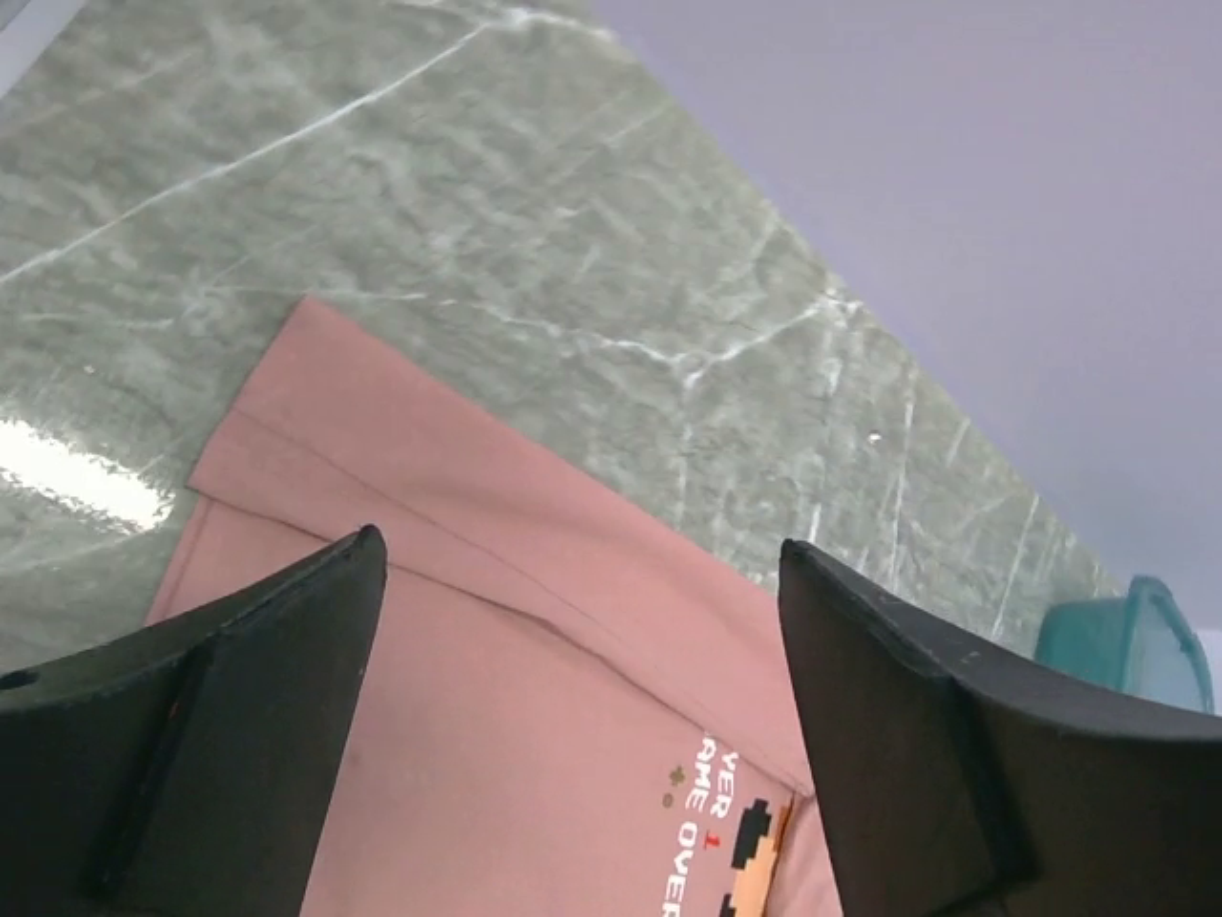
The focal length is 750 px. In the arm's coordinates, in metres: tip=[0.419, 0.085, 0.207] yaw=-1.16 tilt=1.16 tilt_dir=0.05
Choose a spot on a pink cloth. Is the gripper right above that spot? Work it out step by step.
Pink cloth: at (575, 730)
Spot straight below the gripper: (293, 561)
Gap right in the picture ≈ 0.142 m
Gap up in the picture ≈ -0.082 m
Picture right, in the arm's axes = (cos(yaw), sin(yaw)) = (cos(-1.16), sin(-1.16)) = (0.399, -0.917)
Picture up, in the arm's axes = (-sin(yaw), cos(yaw)) = (0.917, 0.399)
Move = gap right · picture right + gap up · picture up = 0.142 · (0.399, -0.917) + (-0.082) · (0.917, 0.399) = (-0.019, -0.163) m
New position = tip + move = (0.419, 0.085) + (-0.019, -0.163) = (0.400, -0.078) m
Length of the move = √((-0.019)² + (-0.163)²) = 0.164 m
Lined up (within 0.02 m)? 0.164 ≥ 0.02, so no
